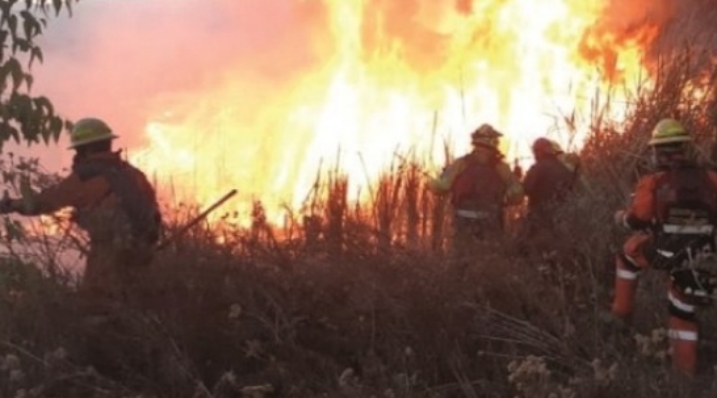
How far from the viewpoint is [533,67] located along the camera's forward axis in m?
12.1

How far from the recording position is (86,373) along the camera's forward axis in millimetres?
4658

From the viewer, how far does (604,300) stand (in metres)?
5.91

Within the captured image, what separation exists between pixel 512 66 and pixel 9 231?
889 centimetres

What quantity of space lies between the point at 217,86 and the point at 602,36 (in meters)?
8.01

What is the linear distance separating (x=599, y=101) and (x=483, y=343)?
15.8 ft

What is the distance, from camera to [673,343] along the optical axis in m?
5.15

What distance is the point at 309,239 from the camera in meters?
5.90

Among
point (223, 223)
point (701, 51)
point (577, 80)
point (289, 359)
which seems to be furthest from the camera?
point (577, 80)

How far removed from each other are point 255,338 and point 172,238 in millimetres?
912

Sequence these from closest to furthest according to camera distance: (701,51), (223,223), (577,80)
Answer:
(223,223) → (701,51) → (577,80)

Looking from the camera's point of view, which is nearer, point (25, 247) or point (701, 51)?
point (25, 247)

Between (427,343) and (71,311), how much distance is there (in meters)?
1.72

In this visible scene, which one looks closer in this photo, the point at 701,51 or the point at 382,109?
the point at 701,51

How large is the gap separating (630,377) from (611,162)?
12.9 feet

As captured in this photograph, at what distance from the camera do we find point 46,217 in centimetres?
593

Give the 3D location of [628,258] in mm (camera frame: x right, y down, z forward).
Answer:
(1502, 329, 5764)

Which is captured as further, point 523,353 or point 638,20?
point 638,20

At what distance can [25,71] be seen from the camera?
3771 millimetres

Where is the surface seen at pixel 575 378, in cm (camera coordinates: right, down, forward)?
(94, 78, 451)

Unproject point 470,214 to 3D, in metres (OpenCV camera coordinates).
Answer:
(0.87, 0.12, 8.11)

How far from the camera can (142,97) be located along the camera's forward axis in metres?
20.2

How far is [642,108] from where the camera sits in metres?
8.62
